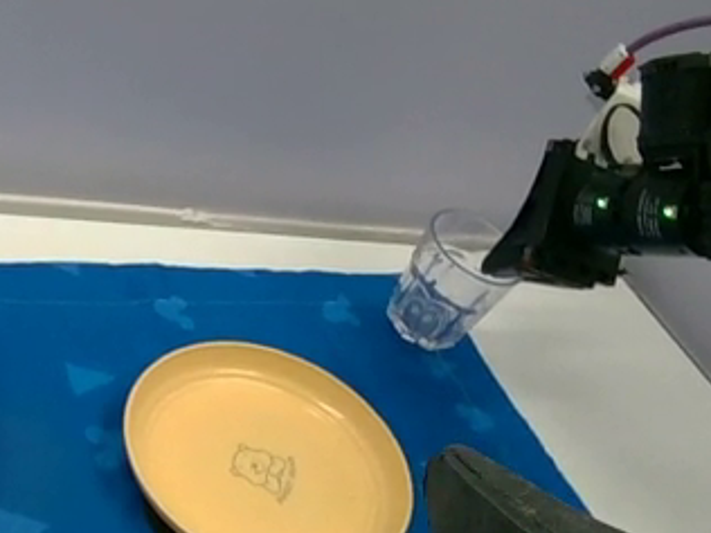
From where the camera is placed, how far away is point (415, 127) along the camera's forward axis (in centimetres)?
84.8

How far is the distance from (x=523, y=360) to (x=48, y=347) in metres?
0.429

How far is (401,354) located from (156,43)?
31.7 centimetres

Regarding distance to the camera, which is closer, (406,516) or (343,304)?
(406,516)

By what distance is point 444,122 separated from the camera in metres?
0.857

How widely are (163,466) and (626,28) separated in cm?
59.6

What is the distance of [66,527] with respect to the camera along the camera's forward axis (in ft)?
1.572

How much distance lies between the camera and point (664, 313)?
41.50 inches

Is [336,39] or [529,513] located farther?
[336,39]

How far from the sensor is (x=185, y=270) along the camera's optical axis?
27.95 inches

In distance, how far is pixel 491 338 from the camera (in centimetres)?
82.1

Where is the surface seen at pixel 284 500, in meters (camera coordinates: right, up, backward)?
(-0.046, -0.153, -0.564)

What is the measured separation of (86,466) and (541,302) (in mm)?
529

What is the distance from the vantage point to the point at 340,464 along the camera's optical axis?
0.609 m

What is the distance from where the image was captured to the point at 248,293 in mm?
720

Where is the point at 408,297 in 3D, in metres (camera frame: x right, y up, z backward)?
(0.041, -0.027, -0.728)

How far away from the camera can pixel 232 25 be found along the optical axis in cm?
70.1

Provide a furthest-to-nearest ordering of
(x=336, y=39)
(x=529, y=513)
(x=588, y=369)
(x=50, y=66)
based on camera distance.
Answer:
1. (x=588, y=369)
2. (x=336, y=39)
3. (x=50, y=66)
4. (x=529, y=513)

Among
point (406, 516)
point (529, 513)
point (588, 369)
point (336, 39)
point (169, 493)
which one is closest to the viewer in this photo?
point (529, 513)

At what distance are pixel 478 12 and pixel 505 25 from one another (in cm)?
3.5

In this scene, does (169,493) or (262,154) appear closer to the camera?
(169,493)

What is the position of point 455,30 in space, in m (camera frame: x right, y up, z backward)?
(0.081, 0.198, -0.791)

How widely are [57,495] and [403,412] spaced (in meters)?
0.288
